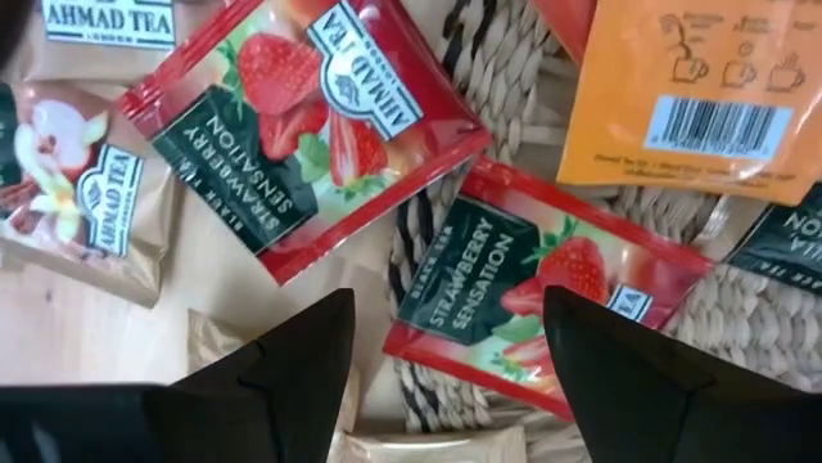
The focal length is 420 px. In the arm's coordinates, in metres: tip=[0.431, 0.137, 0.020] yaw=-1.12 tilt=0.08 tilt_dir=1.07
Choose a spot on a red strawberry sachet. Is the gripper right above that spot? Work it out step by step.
Red strawberry sachet: at (523, 239)
Where the gripper would land: (450, 289)
Gap right in the image ≈ 0.019 m
Gap up in the image ≈ 0.015 m
Image right, in the arm's axes = (cos(yaw), sin(yaw)) = (cos(-1.12), sin(-1.12)) = (0.436, -0.900)
Image up, in the arm's axes = (-sin(yaw), cos(yaw)) = (0.900, 0.436)
Move = gap right * image right + gap up * image up = 0.019 * (0.436, -0.900) + 0.015 * (0.900, 0.436) = (0.022, -0.011) m
Goal = tip + move = (0.431, 0.137) + (0.022, -0.011) = (0.453, 0.126) m
Length of the move = sqrt(0.022^2 + (-0.011)^2) = 0.025 m
Lined up (within 0.02 m)? 0.025 >= 0.02, so no
